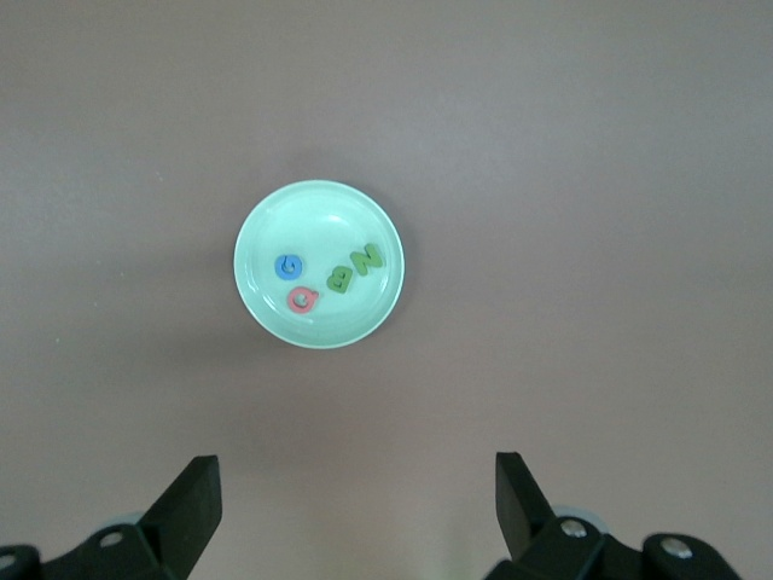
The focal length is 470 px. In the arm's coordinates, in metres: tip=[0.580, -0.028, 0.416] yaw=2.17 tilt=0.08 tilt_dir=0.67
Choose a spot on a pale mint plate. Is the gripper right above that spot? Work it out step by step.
Pale mint plate: pixel (318, 256)
Going straight down, the gripper lands at: (374, 273)
Offset right in the picture ≈ -0.069 m
Offset up in the picture ≈ 0.022 m
Picture right, in the arm's axes = (cos(yaw), sin(yaw)) = (cos(2.17), sin(2.17)) = (-0.564, 0.826)
Picture up, in the arm's axes = (-sin(yaw), cos(yaw)) = (-0.826, -0.564)
Move = offset right * picture right + offset up * picture up = -0.069 * (-0.564, 0.826) + 0.022 * (-0.826, -0.564) = (0.021, -0.069) m
New position = tip + move = (0.580, -0.028) + (0.021, -0.069) = (0.601, -0.097) m
Length of the move = sqrt(0.021^2 + (-0.069)^2) = 0.072 m
Lined up (within 0.02 m)? 0.072 >= 0.02, so no
